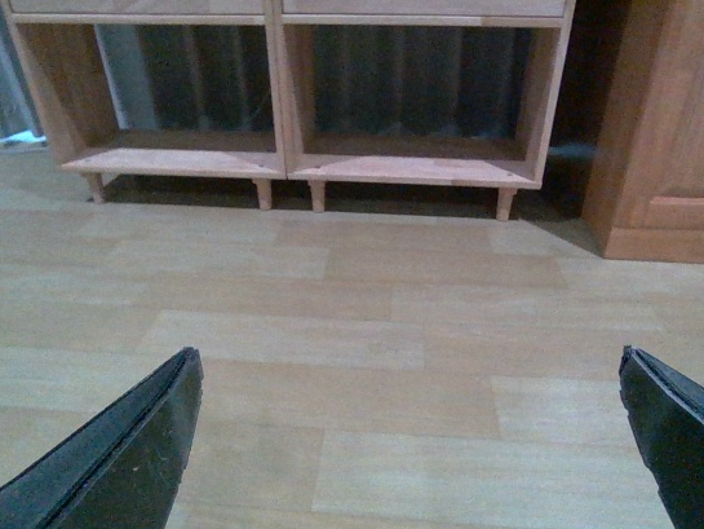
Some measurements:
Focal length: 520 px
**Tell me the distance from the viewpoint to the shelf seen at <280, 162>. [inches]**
Somewhere near 49.0in.

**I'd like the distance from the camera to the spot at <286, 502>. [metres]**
Its depth is about 0.633m.

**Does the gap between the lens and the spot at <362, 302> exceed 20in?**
Yes.

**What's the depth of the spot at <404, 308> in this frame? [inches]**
It's about 37.0in away.

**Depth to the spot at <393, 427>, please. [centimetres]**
72.1cm from the camera.

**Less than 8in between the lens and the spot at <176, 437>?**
Yes.

